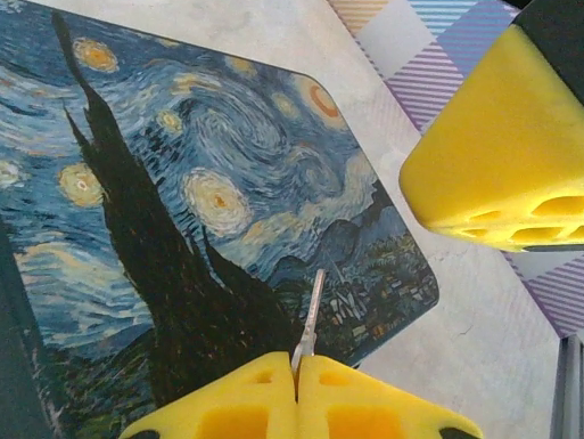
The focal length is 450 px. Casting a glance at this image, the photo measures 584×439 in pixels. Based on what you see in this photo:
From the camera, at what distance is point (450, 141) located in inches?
3.56

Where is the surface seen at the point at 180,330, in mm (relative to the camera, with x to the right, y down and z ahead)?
(-25, 25, 102)

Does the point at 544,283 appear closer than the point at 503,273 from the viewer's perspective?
No

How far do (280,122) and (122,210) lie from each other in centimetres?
8.9

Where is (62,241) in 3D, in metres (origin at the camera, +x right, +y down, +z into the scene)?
(-0.048, 0.005, 0.094)

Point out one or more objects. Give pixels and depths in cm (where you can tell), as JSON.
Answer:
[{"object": "key", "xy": [310, 319]}, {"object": "mat", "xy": [164, 222], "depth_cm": 11.5}]

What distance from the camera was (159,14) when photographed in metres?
0.31

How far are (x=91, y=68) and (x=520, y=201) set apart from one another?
11.4 centimetres

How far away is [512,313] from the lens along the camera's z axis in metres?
0.47

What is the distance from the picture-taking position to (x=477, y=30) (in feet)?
1.95

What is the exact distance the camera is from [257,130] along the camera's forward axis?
0.544 ft

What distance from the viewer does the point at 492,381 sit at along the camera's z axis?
0.36m

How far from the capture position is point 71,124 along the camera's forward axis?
110 millimetres

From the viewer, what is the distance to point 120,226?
10.5 cm

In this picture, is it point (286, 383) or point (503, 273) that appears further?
point (503, 273)

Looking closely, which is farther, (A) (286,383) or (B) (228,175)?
(B) (228,175)

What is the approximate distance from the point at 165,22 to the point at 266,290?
0.821 ft

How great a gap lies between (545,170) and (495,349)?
1.214 ft
